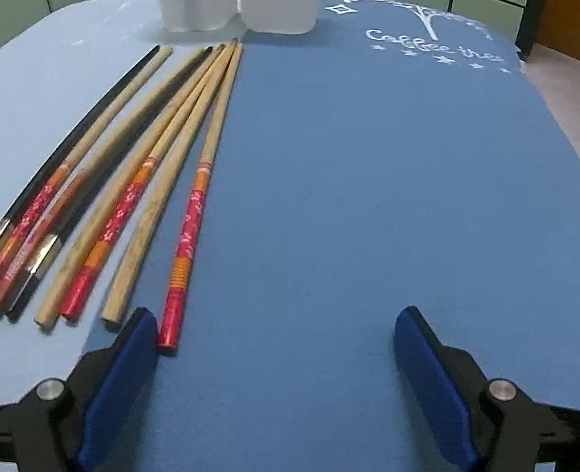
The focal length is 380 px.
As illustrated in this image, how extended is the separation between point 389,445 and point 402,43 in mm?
300

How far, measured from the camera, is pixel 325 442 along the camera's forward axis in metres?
0.102

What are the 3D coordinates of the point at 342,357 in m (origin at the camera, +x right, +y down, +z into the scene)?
(0.017, 0.040, 0.120)

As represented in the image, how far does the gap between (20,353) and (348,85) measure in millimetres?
232

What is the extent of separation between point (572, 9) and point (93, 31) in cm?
260.7

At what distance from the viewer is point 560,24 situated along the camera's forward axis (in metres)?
1.667

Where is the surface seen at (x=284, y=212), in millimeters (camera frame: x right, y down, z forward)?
(-2, -10, 160)

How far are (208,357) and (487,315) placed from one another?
102mm

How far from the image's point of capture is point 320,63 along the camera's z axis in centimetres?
25.3

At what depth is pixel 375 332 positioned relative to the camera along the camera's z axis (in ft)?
0.412

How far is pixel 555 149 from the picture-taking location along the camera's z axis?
20.2cm

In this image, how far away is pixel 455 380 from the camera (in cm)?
7.7

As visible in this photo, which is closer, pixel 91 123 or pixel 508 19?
pixel 91 123

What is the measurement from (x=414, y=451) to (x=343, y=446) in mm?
22

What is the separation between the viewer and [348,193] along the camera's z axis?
0.168m

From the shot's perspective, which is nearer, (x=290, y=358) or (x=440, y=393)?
(x=440, y=393)

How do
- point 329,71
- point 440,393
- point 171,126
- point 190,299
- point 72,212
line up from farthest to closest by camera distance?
point 329,71 → point 171,126 → point 72,212 → point 190,299 → point 440,393

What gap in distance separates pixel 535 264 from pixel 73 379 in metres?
0.175

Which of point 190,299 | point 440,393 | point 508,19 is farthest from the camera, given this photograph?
point 508,19

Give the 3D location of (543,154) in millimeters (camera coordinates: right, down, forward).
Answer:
(160, -49, 198)

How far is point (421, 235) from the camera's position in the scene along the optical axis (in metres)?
0.154

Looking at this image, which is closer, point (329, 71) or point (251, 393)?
point (251, 393)

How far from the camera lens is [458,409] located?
0.069 meters
